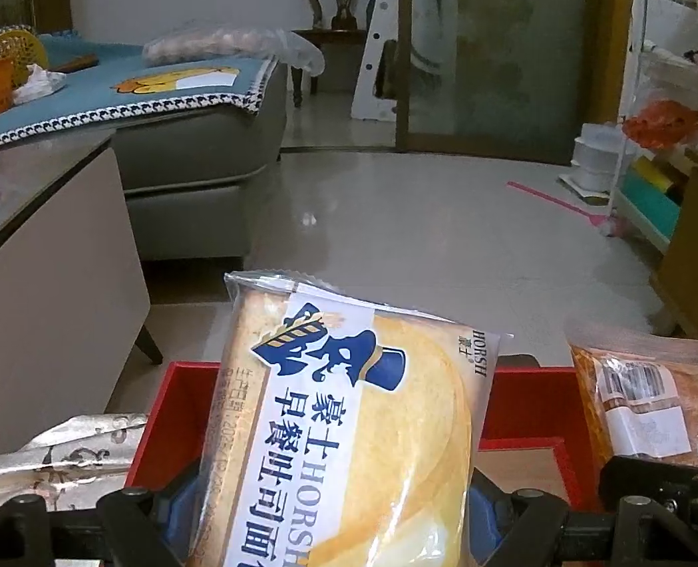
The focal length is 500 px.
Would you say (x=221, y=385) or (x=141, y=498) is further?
(x=221, y=385)

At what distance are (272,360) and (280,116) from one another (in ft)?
3.105

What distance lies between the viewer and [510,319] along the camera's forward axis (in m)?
0.906

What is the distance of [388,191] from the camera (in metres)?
1.415

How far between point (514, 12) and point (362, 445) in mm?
1805

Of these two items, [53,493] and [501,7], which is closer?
[53,493]

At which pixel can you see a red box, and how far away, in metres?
(520, 414), 0.311 metres

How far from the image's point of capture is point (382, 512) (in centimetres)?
11.5

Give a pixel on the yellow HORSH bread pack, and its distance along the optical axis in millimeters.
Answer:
(347, 454), 123 millimeters

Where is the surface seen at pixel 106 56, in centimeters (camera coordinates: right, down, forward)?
(-77.1, -76.8, 135.9)

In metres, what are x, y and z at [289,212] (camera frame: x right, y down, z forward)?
(-0.153, -0.187, 1.283)

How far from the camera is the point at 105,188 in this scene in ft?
1.863

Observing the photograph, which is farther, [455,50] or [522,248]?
[455,50]

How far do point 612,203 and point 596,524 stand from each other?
1295 millimetres

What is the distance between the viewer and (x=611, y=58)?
4.515 feet

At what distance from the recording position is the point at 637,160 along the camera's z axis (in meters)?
1.039

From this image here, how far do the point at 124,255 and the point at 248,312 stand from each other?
22.26 inches

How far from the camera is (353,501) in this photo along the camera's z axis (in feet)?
0.380

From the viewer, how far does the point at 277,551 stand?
0.106m
